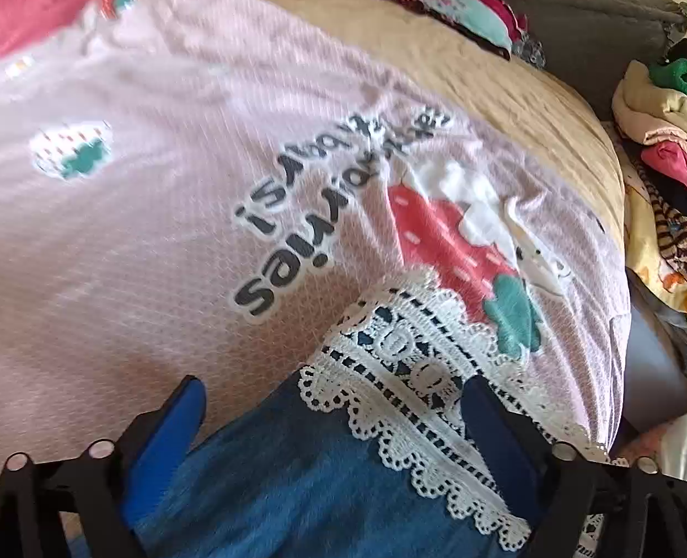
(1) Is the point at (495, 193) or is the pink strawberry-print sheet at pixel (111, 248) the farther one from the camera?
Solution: point at (495, 193)
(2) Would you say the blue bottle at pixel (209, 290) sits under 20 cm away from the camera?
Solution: not found
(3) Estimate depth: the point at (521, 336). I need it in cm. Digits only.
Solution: 15.3
